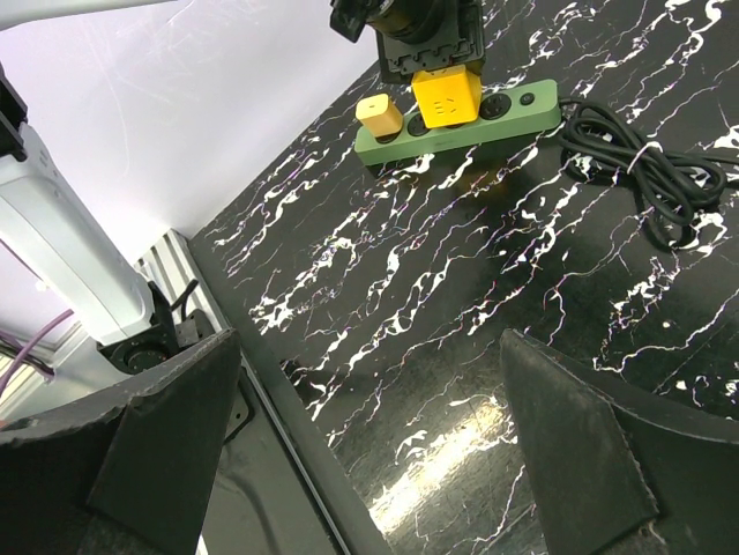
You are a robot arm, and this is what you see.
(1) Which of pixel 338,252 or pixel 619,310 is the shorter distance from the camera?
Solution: pixel 619,310
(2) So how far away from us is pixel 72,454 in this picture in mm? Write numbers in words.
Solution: sixty-eight millimetres
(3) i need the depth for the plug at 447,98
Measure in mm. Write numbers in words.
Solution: four hundred eighty millimetres
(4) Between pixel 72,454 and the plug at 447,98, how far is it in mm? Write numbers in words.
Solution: four hundred eighty-four millimetres
